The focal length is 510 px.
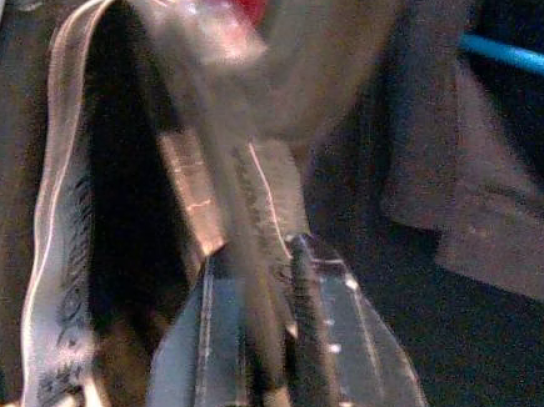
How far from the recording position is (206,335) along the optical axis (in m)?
0.075

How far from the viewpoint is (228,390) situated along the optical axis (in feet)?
0.224

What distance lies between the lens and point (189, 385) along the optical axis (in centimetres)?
6.9

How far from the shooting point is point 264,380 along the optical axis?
8.7 cm

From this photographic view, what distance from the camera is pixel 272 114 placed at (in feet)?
0.296

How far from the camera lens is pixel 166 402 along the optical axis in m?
0.067

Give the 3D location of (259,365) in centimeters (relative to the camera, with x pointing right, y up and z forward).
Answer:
(-0.2, -2.7, 8.6)

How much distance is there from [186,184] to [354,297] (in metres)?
0.048

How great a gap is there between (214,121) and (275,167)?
0.044 ft

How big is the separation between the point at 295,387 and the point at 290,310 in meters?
0.013

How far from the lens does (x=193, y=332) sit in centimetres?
7.6

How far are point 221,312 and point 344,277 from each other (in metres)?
0.021

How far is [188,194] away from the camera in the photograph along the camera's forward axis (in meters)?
0.112

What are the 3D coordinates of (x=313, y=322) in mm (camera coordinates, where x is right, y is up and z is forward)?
(6, -18, 78)

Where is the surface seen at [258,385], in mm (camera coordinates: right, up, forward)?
(-2, -30, 87)

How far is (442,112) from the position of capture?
192 mm
